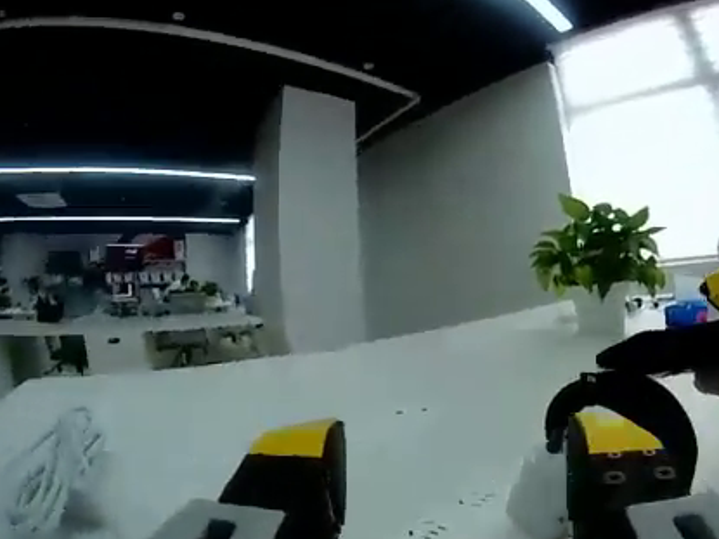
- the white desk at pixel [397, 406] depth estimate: 0.48 meters
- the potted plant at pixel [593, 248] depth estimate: 0.76 meters
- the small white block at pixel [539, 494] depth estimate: 0.15 meters
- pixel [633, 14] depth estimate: 1.53 meters
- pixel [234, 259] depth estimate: 5.36 meters
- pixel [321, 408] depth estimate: 0.49 meters
